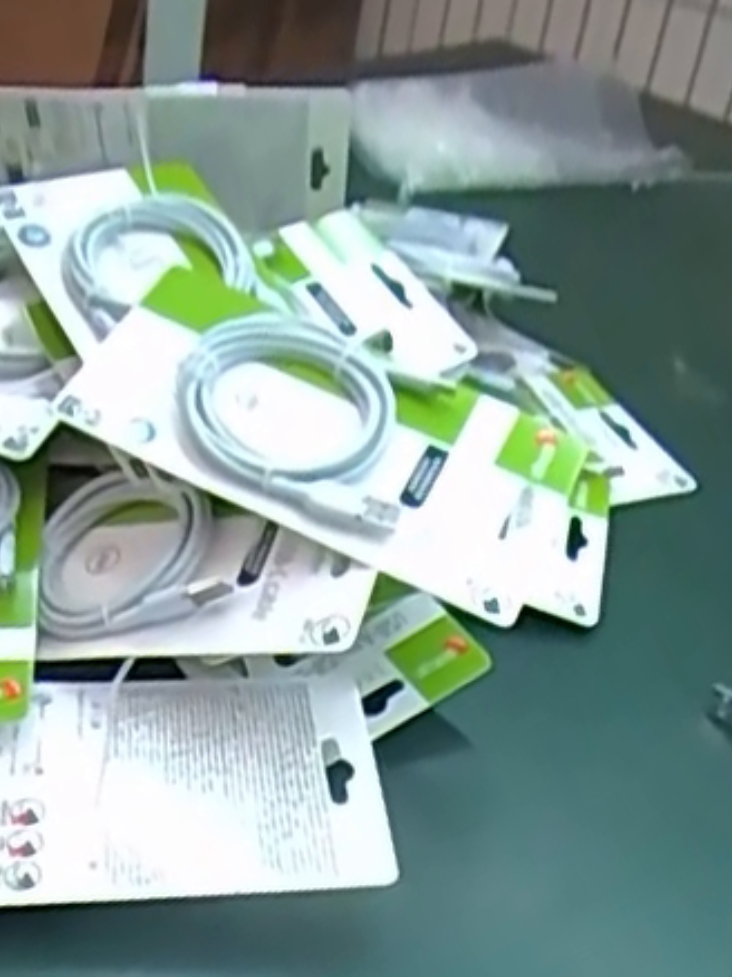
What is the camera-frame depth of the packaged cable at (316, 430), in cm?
49.6
